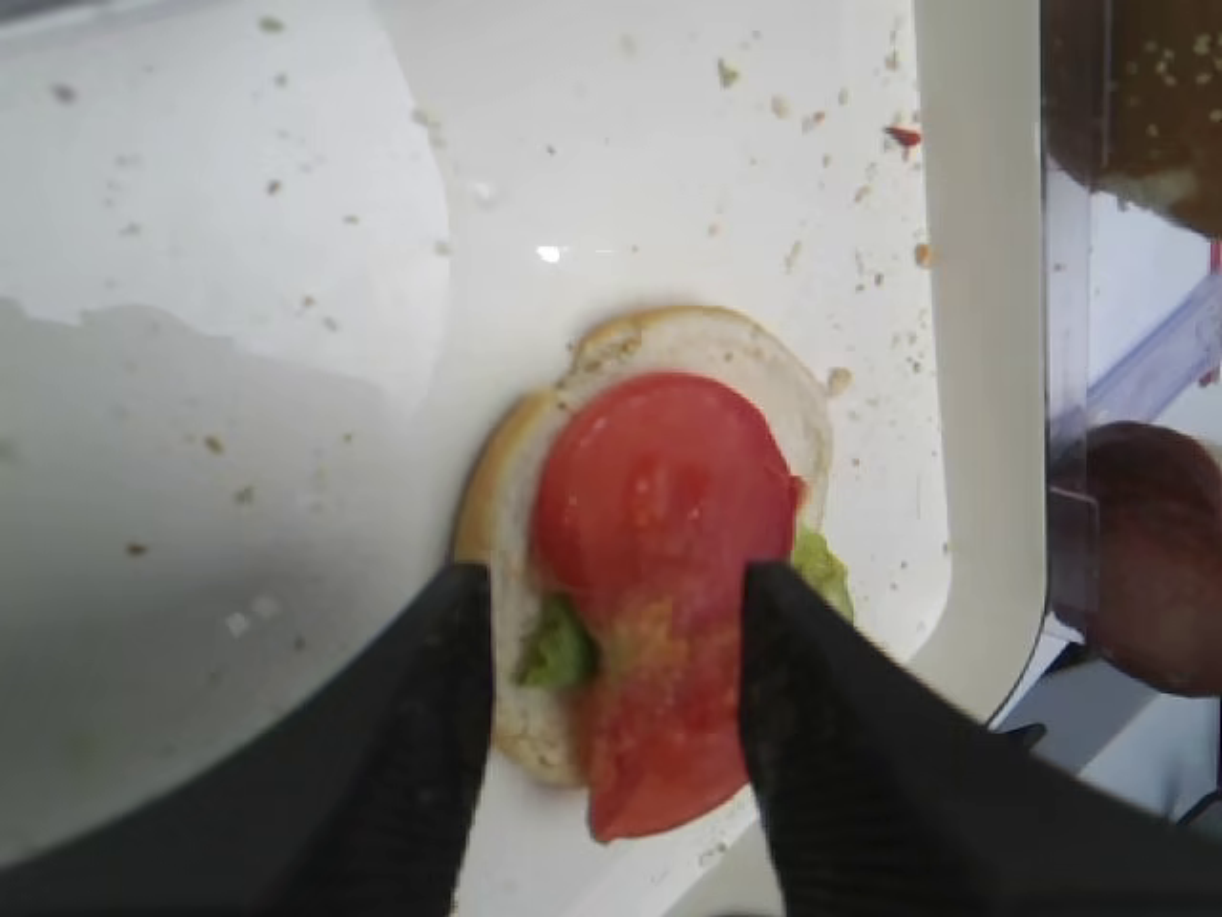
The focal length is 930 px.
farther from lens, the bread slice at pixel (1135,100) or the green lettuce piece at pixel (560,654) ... the bread slice
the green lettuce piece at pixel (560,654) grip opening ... 12 mm
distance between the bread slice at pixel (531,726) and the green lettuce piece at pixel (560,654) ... 15 mm
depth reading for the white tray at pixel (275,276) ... 126 mm
